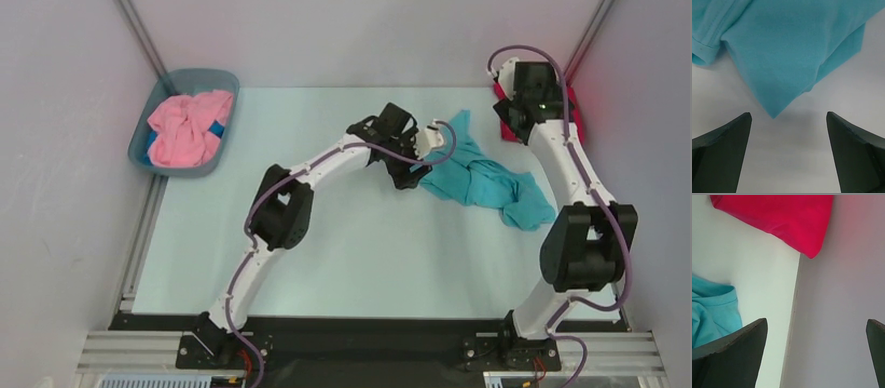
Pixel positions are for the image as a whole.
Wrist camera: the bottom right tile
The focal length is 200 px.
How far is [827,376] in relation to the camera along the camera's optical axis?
39.2 cm

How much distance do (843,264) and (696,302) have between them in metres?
0.248

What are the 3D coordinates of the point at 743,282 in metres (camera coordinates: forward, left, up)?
(0.343, 0.073, 0.015)

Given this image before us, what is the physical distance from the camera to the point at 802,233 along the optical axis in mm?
340

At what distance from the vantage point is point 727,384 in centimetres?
8.6

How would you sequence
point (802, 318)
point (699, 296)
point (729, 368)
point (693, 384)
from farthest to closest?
point (802, 318) → point (699, 296) → point (729, 368) → point (693, 384)

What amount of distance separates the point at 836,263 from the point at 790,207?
0.135 m

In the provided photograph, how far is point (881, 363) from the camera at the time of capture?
105 mm

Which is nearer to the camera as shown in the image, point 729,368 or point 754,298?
point 729,368

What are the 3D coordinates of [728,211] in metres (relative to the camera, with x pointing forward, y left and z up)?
(0.282, 0.080, 0.108)

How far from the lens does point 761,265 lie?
35.7cm

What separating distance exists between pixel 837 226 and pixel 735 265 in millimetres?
205

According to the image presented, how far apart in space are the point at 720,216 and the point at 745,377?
0.853ft

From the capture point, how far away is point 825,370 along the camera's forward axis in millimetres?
397

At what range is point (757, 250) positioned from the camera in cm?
34.7

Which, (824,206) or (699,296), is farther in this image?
(824,206)

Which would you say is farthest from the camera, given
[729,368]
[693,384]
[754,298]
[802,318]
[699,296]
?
[802,318]

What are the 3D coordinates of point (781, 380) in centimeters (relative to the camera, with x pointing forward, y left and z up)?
(44.5, 1.5, -19.1)

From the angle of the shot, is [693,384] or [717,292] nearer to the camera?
[693,384]

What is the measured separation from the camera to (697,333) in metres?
0.287

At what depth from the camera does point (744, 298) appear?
0.349 m

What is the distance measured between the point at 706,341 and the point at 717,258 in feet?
0.386
